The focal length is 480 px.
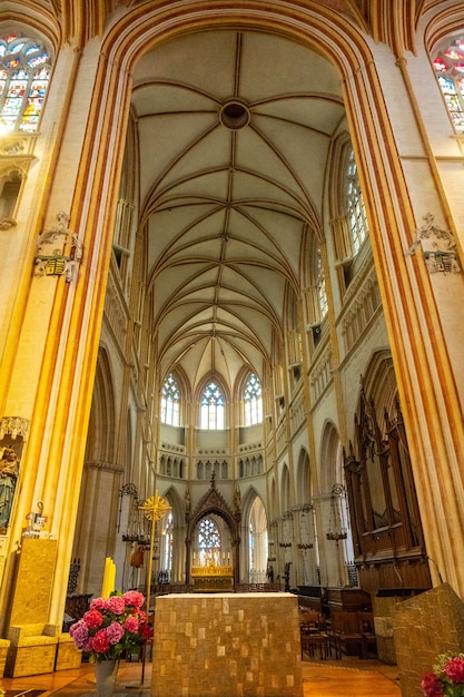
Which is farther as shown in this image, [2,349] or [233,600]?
[2,349]

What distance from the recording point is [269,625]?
4152 millimetres

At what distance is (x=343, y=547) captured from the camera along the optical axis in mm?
16562

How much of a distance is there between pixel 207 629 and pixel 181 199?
1750 centimetres

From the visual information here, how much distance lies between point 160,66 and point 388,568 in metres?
14.6

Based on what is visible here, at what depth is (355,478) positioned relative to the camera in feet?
42.3

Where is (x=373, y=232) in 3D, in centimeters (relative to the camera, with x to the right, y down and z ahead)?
(298, -245, 1019)

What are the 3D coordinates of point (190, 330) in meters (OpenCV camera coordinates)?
(-2.65, -1.18, 31.12)

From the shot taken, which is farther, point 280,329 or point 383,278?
point 280,329

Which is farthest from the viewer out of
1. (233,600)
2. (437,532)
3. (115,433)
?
(115,433)

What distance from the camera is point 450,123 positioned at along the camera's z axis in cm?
1111

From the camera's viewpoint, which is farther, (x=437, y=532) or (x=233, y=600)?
(x=437, y=532)

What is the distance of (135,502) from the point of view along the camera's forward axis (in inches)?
742

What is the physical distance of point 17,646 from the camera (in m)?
6.14

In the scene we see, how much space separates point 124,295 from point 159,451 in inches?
725

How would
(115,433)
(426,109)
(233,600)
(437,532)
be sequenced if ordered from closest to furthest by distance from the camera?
(233,600)
(437,532)
(426,109)
(115,433)

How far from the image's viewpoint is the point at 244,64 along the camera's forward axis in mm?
14891

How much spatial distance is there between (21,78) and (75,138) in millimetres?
4544

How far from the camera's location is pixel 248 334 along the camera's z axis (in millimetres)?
30422

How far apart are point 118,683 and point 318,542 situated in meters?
12.9

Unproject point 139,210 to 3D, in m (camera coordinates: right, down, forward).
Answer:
(-3.37, -5.01, 17.62)

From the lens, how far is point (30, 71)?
43.2ft

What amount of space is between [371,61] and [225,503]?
972 inches
